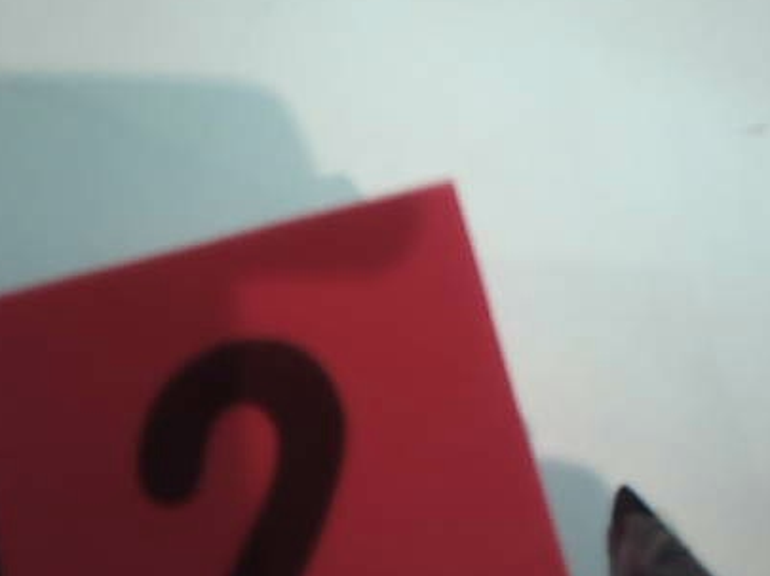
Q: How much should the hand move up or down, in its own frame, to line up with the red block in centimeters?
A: up by 1.8 centimetres
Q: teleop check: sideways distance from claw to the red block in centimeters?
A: left by 0.4 centimetres
